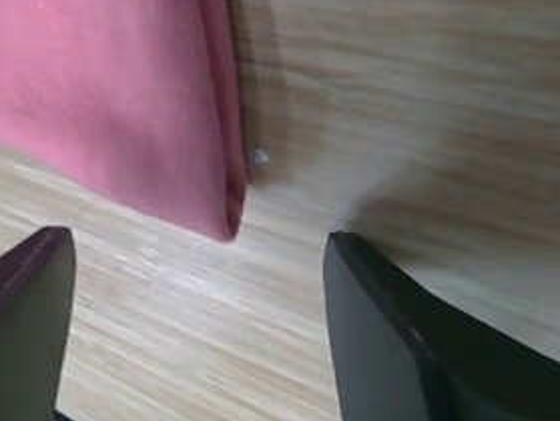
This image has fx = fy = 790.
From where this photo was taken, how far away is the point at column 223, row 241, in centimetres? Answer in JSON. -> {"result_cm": 16.2}
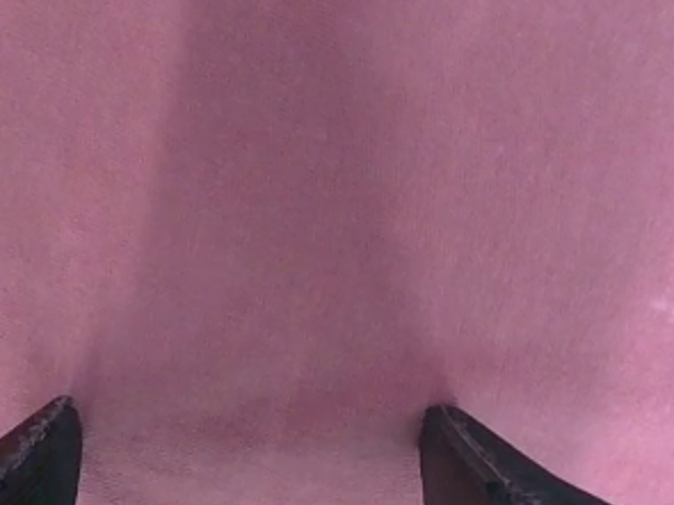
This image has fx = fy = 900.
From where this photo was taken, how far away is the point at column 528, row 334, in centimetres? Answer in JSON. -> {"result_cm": 14.9}
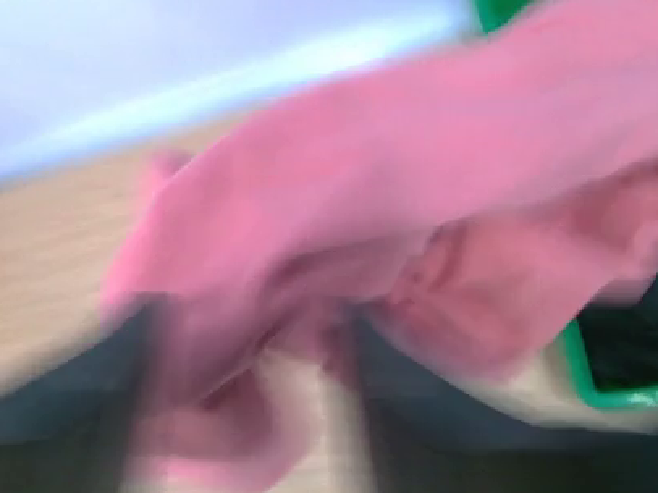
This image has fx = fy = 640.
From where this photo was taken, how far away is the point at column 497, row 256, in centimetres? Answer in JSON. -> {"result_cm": 17.5}
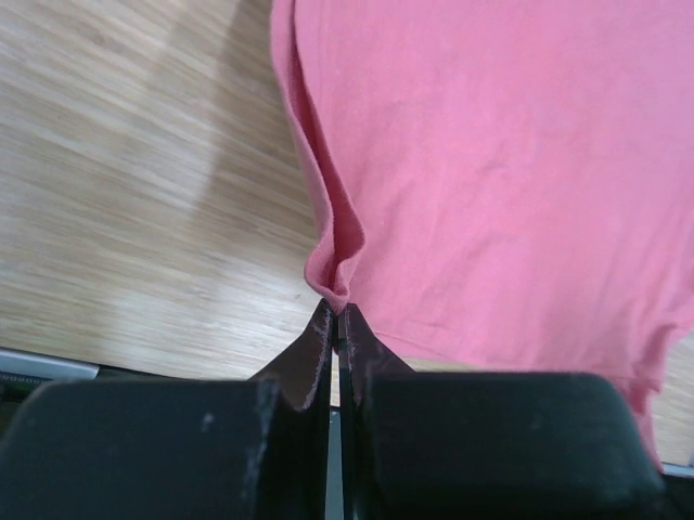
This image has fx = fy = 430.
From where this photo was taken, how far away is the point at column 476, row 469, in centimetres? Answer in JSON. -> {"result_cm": 3.0}
